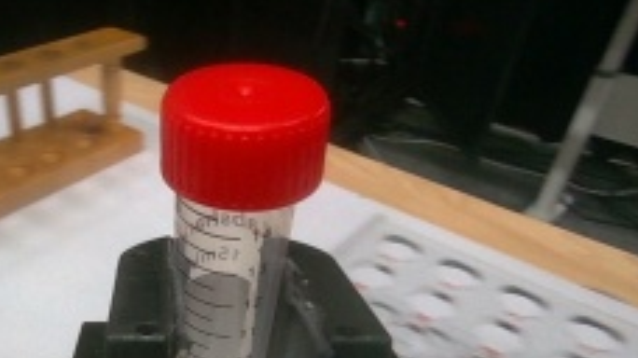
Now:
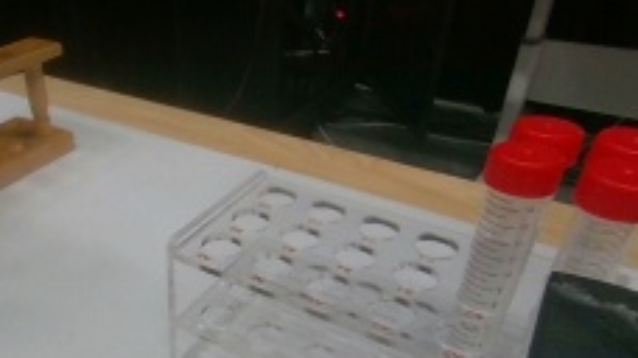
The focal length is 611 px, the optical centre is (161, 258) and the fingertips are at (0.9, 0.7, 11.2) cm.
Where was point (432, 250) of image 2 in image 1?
[590, 338]
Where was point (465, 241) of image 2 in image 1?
out of view
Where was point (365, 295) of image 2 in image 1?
out of view
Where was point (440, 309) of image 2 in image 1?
out of view
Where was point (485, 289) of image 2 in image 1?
out of view
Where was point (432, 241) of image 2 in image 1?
[589, 327]
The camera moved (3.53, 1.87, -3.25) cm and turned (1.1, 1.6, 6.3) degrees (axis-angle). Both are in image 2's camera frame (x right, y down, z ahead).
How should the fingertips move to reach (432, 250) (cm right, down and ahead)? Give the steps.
Match in image 1: (590, 338)
Lens distortion: small
Corrected for the turn = (590, 338) rotated by (-1.1, -1.6, -6.3) degrees = (572, 302)
Disparity in x = 572 - 432 = 140 px
Pixels from centre = 572 - 161 = 411 px
Depth = (focal length * move right - pixels from centre * move ahead) / disparity = (611 * 3.53 - 411 * (-3.25)) / 140 = (2156.83 - (-1335.75)) / 140 = 3492.58 / 140 = 24.9 cm
Right of the camera = (x - centre x) * depth / focal length = (432 - 161) * 24.9 / 611 = 11.0 cm
Down from the camera = (y - centre y) * depth / focal length = (250 - 258) * 24.9 / 611 = -0.3 cm
From the fingertips = (right, down, depth) - fingertips = (11.0, -0.3, 24.9) - (0.9, 0.7, 11.2) = (10.1, -1.0, 13.7) cm
Is that point where the fingertips would close? no
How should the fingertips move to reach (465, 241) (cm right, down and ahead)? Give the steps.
Match in image 1: out of view, so can't triangulate
Depth by eye ~ 24.7 cm
Right of the camera = (x - centre x) * depth / focal length = (465 - 161) * 24.7 / 611 = 12.3 cm
Down from the camera = (y - centre y) * depth / focal length = (241 - 258) * 24.7 / 611 = -0.7 cm
From the fingertips = (right, down, depth) - fingertips = (12.3, -0.7, 24.7) - (0.9, 0.7, 11.2) = (11.4, -1.4, 13.5) cm
Is that point where the fingertips would close? no
